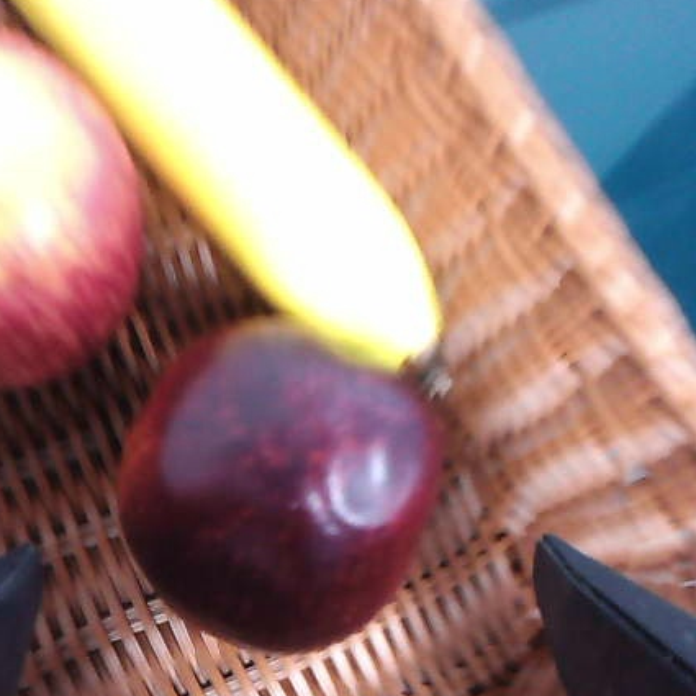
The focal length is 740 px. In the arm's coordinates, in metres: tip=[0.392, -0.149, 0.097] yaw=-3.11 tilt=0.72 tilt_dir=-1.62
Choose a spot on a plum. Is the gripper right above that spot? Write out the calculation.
Plum: pixel (279, 482)
Spot straight below the gripper: (296, 561)
Error right in the picture: about -0.003 m
Error up in the picture: about 0.012 m
Picture right, in the arm's axes = (cos(yaw), sin(yaw)) = (cos(-3.11), sin(-3.11)) = (-1.000, -0.032)
Picture up, in the arm's axes = (-sin(yaw), cos(yaw)) = (0.032, -1.000)
Move = error right * picture right + error up * picture up = -0.003 * (-1.000, -0.032) + 0.012 * (0.032, -1.000) = (0.003, -0.012) m
New position = tip + move = (0.392, -0.149) + (0.003, -0.012) = (0.395, -0.161) m
Distance to move = sqrt(0.003^2 + (-0.012)^2) = 0.012 m
Lined up (within 0.02 m)? 0.012 < 0.02, so yes
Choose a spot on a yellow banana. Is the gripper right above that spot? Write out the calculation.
Yellow banana: pixel (244, 171)
Spot straight below the gripper: (296, 561)
Error right in the picture: about -0.009 m
Error up in the picture: about 0.083 m
Picture right, in the arm's axes = (cos(yaw), sin(yaw)) = (cos(-3.11), sin(-3.11)) = (-1.000, -0.032)
Picture up, in the arm's axes = (-sin(yaw), cos(yaw)) = (0.032, -1.000)
Move = error right * picture right + error up * picture up = -0.009 * (-1.000, -0.032) + 0.083 * (0.032, -1.000) = (0.012, -0.083) m
New position = tip + move = (0.392, -0.149) + (0.012, -0.083) = (0.404, -0.232) m
Distance to move = sqrt(0.012^2 + (-0.083)^2) = 0.084 m
Lined up (within 0.02 m)? 0.084 >= 0.02, so no
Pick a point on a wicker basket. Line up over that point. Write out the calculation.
Wicker basket: pixel (572, 318)
Spot straight below the gripper: (296, 561)
Error right in the picture: about 0.060 m
Error up in the picture: about 0.051 m
Picture right, in the arm's axes = (cos(yaw), sin(yaw)) = (cos(-3.11), sin(-3.11)) = (-1.000, -0.032)
Picture up, in the arm's axes = (-sin(yaw), cos(yaw)) = (0.032, -1.000)
Move = error right * picture right + error up * picture up = 0.060 * (-1.000, -0.032) + 0.051 * (0.032, -1.000) = (-0.058, -0.053) m
New position = tip + move = (0.392, -0.149) + (-0.058, -0.053) = (0.334, -0.202) m
Distance to move = sqrt((-0.058)^2 + (-0.053)^2) = 0.079 m
Lined up already (within 0.02 m)? 0.079 >= 0.02, so no
